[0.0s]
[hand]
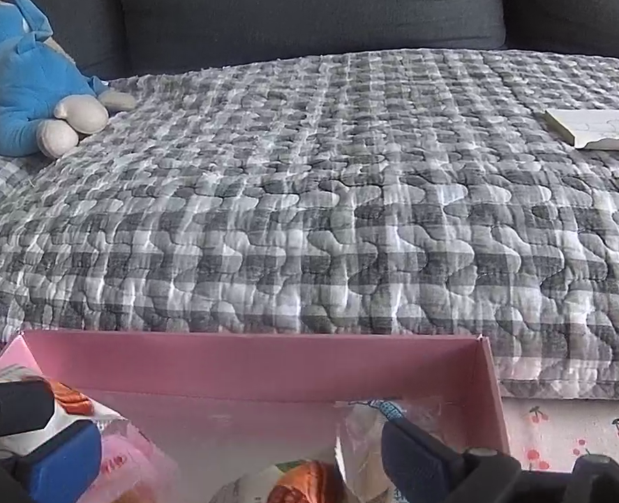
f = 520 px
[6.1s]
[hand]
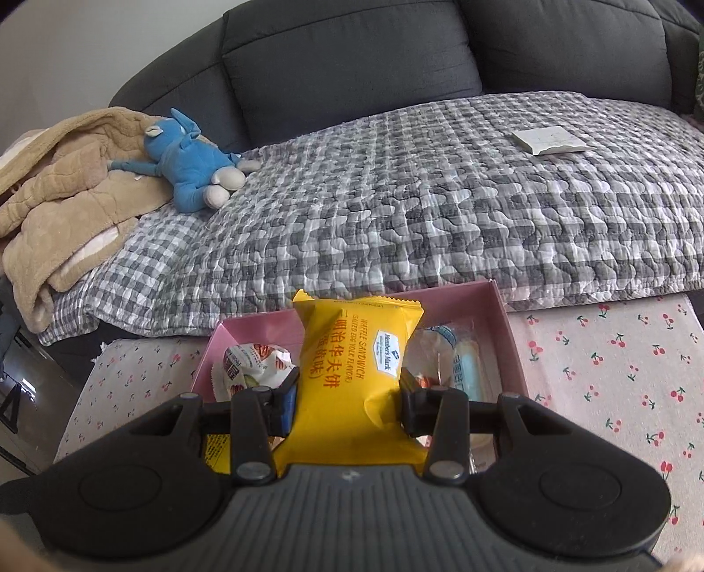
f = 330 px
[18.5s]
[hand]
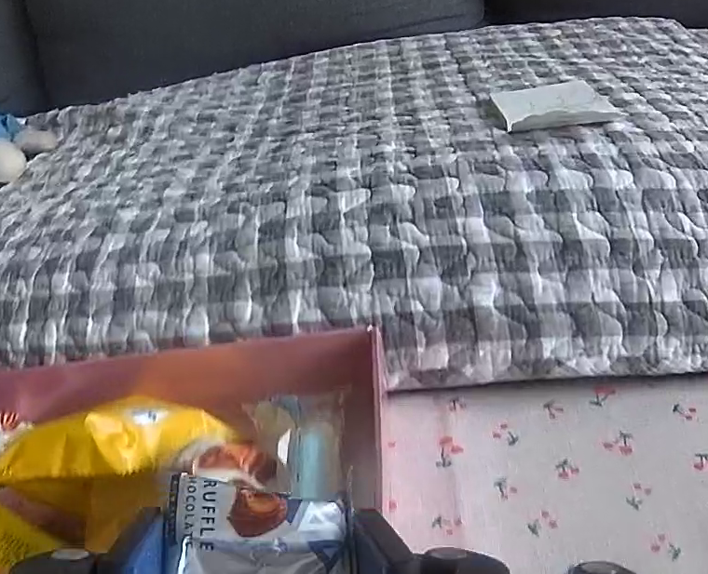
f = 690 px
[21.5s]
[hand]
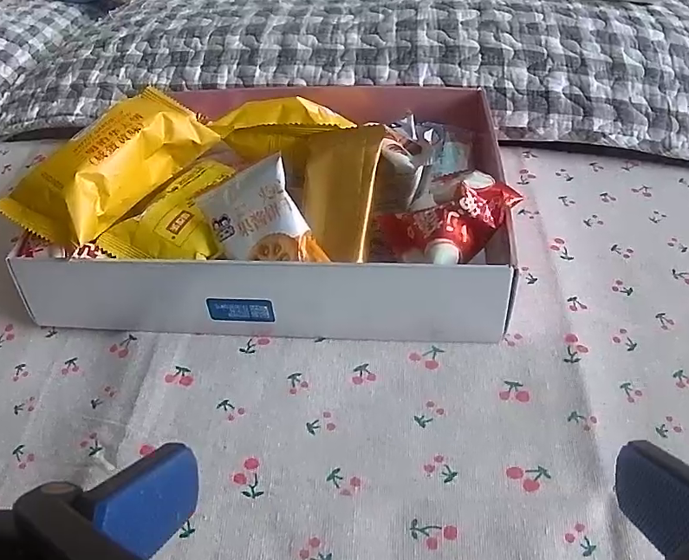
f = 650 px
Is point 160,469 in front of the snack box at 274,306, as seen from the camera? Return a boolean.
True
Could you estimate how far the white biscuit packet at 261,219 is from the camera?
Approximately 30.0 cm.
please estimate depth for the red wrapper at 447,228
Approximately 29.4 cm.
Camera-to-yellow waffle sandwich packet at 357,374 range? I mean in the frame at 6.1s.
Approximately 11.6 cm.
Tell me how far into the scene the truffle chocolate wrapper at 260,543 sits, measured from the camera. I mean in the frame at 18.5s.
Approximately 12.7 cm.
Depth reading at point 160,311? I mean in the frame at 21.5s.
Approximately 31.2 cm.
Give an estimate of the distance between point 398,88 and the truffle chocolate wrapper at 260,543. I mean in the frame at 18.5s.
Approximately 50.9 cm.
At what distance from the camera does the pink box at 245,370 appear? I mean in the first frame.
Approximately 25.4 cm.
